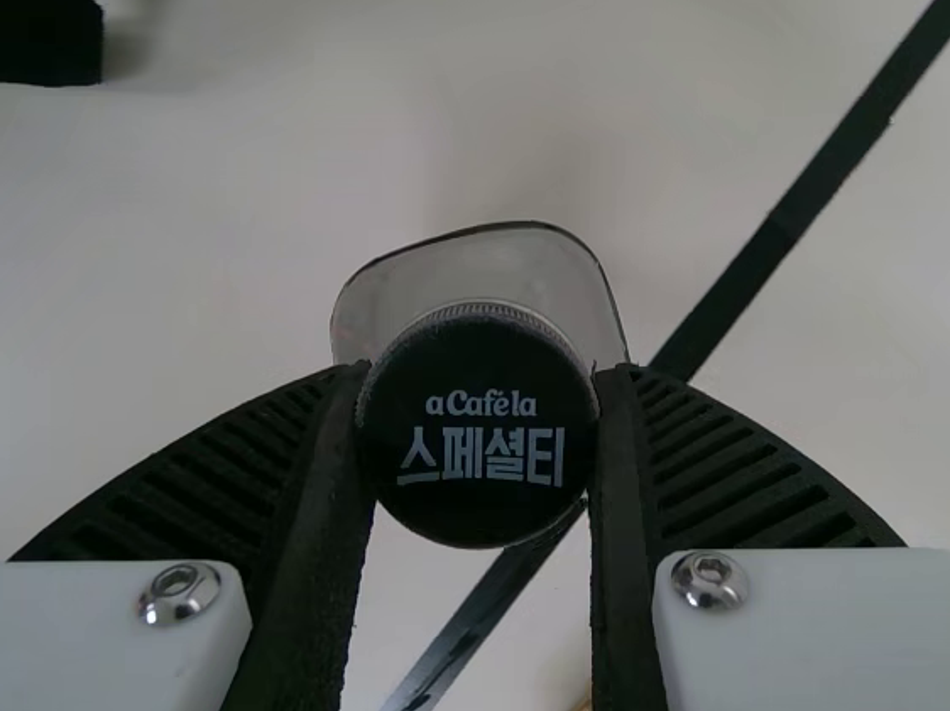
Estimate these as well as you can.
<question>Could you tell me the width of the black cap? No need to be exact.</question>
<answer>0.04 m</answer>
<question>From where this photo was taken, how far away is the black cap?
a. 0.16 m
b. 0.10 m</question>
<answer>b.</answer>
